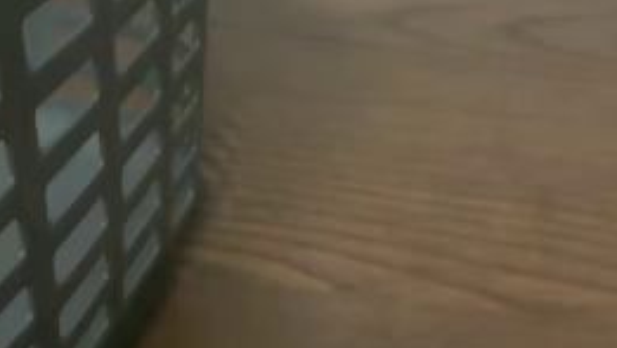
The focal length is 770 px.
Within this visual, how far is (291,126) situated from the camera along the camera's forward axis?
411 millimetres

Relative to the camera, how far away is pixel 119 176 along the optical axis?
0.235 meters

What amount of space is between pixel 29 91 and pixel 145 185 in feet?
0.312

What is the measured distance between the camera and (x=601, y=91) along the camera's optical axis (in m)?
0.444

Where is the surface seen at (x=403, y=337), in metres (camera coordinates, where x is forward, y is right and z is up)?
(0.306, 0.037, -0.062)

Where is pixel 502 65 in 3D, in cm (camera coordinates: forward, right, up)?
(46.3, 11.8, 6.7)

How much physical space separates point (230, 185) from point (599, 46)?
265 millimetres

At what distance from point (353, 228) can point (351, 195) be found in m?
0.022

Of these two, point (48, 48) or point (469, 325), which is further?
point (469, 325)

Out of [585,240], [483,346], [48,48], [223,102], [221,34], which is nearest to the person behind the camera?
[48,48]

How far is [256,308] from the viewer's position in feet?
1.032

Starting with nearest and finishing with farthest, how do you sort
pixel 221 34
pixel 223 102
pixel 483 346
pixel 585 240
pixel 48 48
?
pixel 48 48
pixel 483 346
pixel 585 240
pixel 223 102
pixel 221 34

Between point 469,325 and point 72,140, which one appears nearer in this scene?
point 72,140

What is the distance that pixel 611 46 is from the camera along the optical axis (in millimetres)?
484

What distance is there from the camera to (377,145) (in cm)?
39.9

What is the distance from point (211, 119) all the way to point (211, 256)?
102 mm

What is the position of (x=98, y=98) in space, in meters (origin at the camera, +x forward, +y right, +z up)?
(0.206, -0.056, 0.021)

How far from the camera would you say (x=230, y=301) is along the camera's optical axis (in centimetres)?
31.8

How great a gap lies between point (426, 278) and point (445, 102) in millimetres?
133

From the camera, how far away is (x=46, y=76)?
178 mm

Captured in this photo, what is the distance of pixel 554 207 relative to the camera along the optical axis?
1.194ft

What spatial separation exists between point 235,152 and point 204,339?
0.378ft

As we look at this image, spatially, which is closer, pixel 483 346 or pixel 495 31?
pixel 483 346
